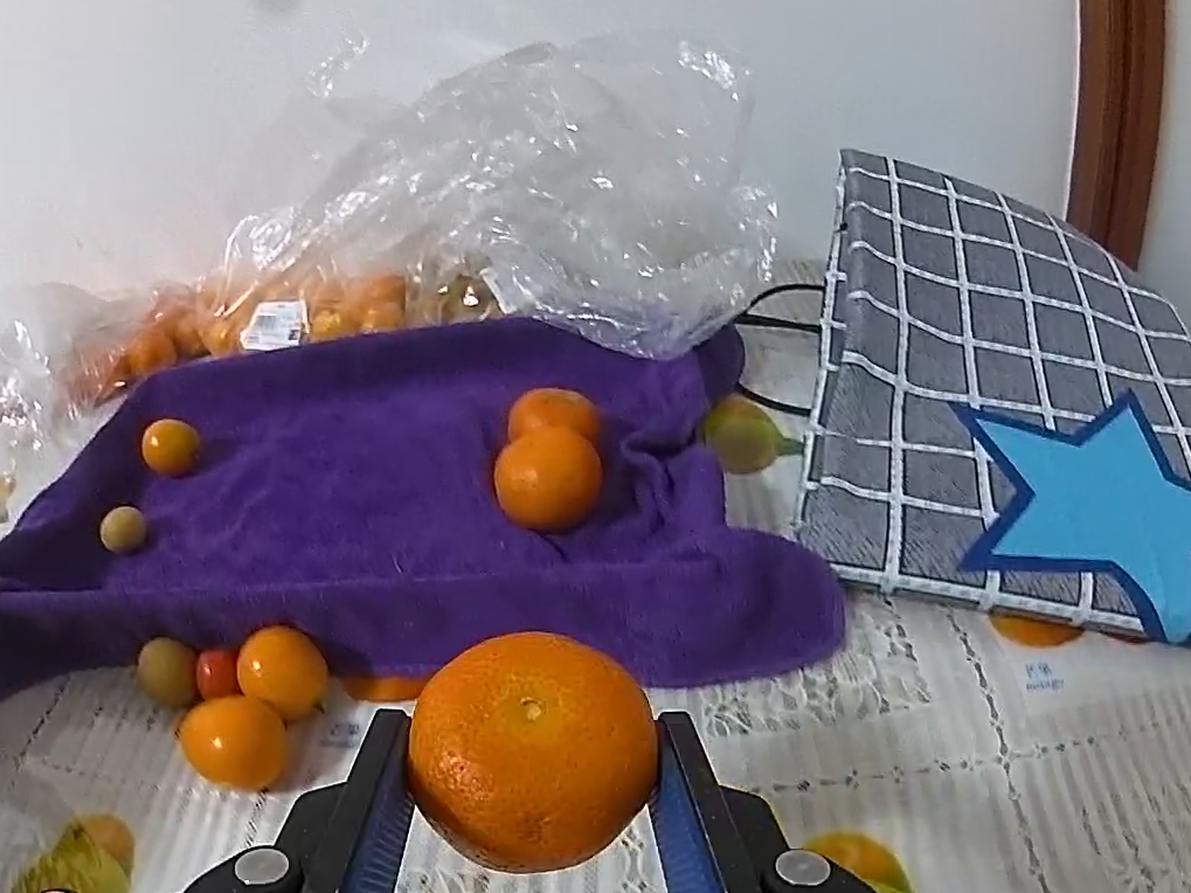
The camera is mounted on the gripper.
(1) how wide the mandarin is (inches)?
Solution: About 1.5 inches, judging by the image.
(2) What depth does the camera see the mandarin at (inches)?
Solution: I'd estimate 3.9 inches.
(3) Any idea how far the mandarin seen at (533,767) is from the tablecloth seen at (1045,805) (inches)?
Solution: I get 7.2 inches.
